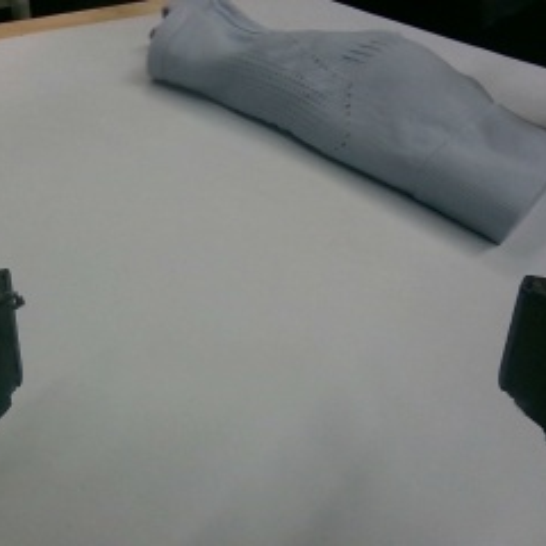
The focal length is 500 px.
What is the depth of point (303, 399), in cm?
18.1
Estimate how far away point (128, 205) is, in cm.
26.0
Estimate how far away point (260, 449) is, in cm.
16.5
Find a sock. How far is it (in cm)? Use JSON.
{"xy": [360, 92], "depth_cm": 29.9}
